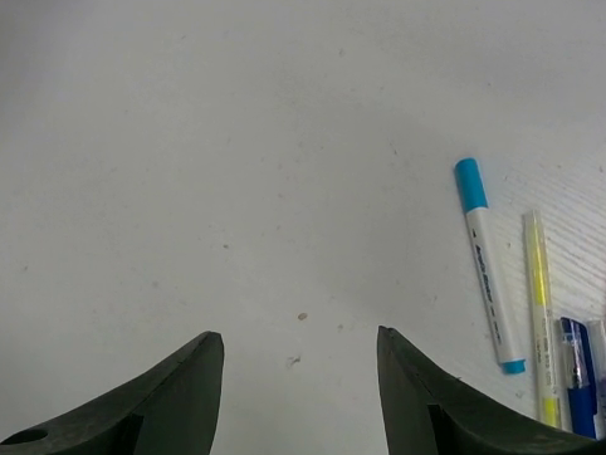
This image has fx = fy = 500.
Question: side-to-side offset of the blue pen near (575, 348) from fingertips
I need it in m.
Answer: Close to 0.140 meters to the right.

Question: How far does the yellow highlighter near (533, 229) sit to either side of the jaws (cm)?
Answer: My estimate is 12.5 centimeters to the right.

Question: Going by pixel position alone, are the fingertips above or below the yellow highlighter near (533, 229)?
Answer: The fingertips appear below the yellow highlighter near (533, 229) in the frame.

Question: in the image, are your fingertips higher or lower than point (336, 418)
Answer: The fingertips are higher in the image.

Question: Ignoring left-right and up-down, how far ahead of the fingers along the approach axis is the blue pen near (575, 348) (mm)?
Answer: The blue pen near (575, 348): 54 millimeters.

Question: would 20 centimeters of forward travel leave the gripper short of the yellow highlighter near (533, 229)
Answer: No

